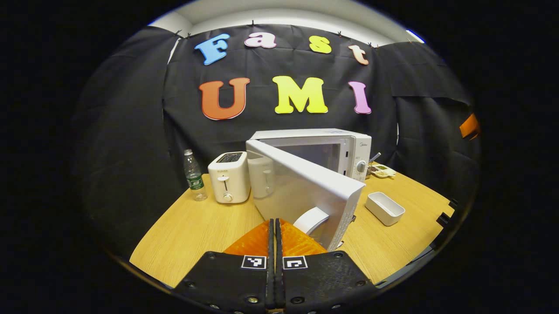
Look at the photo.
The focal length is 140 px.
Input: Pick the nearer of point [240, 117] and the toaster near [229, 176].
Output: the toaster near [229, 176]
Input: Quick one: depth of point [214, 218]?
Output: approximately 351 mm
Input: For point [377, 151] and point [286, 168], which is farther from the camera?
Output: point [377, 151]
